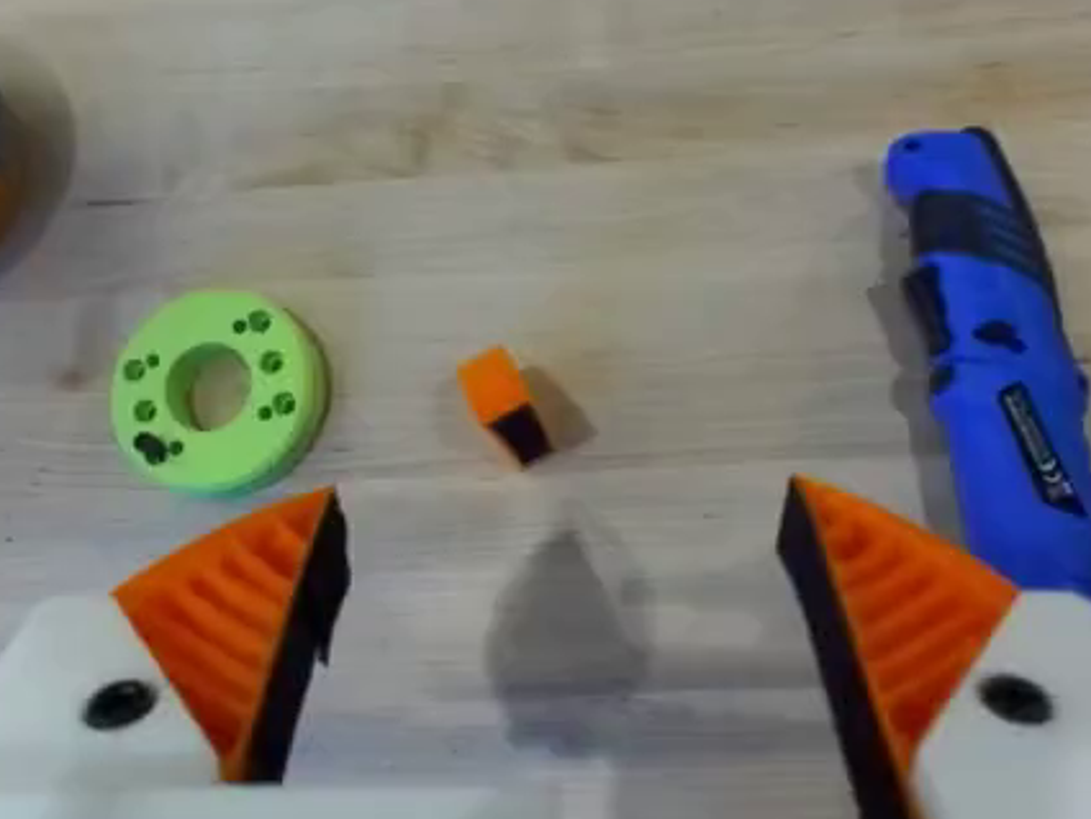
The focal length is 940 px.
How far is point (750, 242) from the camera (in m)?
0.402
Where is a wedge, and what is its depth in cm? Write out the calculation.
Pixel: (506, 401)
Endpoints: (475, 423), (532, 394)
Span in pixels = √((532 - 475)² + (423 - 394)²) = 64 px
True span ≈ 2.2 cm
Depth = focal length · true span / span in pixels = 940 · 2.2 / 64 = 32.3 cm
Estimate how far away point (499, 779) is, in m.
0.373
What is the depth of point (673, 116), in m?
0.416
